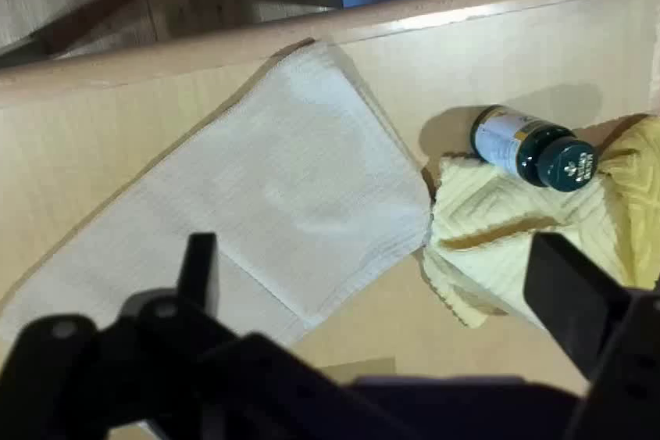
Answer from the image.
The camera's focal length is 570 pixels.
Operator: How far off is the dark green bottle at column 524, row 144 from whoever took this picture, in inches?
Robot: From where the picture was taken, the dark green bottle at column 524, row 144 is about 17.3 inches away.
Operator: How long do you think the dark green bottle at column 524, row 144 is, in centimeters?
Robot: At full length, the dark green bottle at column 524, row 144 measures close to 10.7 centimeters.
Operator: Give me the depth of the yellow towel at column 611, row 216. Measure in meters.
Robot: Relative to the camera, the yellow towel at column 611, row 216 sits at a depth of 0.486 meters.
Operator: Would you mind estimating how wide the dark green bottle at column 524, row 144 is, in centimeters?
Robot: The real-world width of the dark green bottle at column 524, row 144 is close to 4.6 centimeters.
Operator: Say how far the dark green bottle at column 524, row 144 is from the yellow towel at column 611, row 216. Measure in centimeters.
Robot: Straight-line distance, the dark green bottle at column 524, row 144 to the yellow towel at column 611, row 216: 11.9 centimeters.
